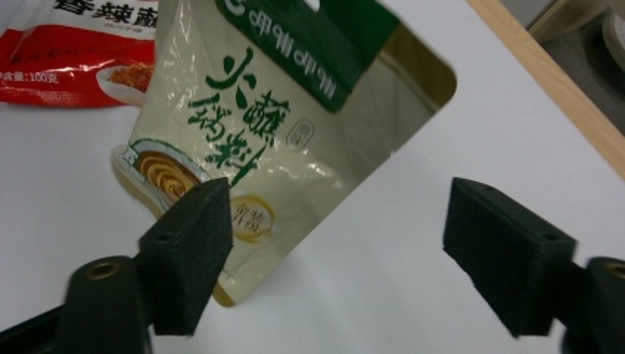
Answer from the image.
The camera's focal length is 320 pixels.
[request] Depth reading at the red packet @ x=81, y=59?
[reply] 213 mm.
[request] Range to pixel x=280, y=227?
[reply] 167 mm.
[request] From the camera, how far is the pouch @ x=258, y=148?
[reply] 154 mm.
